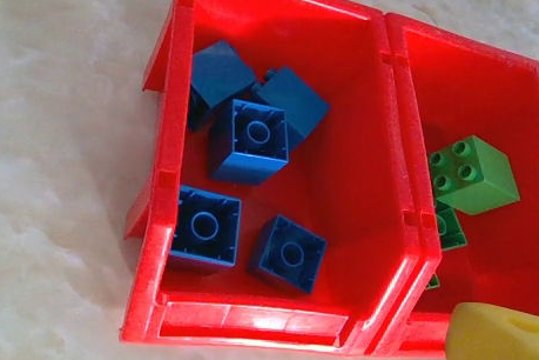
(1) Suppose the green lego at column 472, row 175 gets nudged to the right in the picture; would it end up more centred?
Solution: no
(2) Which has less clearance from the photo's bottom edge, the blue lego at column 287, row 257 or the green lego at column 472, row 175?
Solution: the blue lego
(3) With y growing downward, would a filter keeping objects whose y is smaller than the y of the blue lego at column 287, row 257 keep the green lego at column 472, row 175?
Solution: yes
(4) Which vertical edge of the frame is the closest one to the green lego at column 472, row 175, right or left?
Solution: right
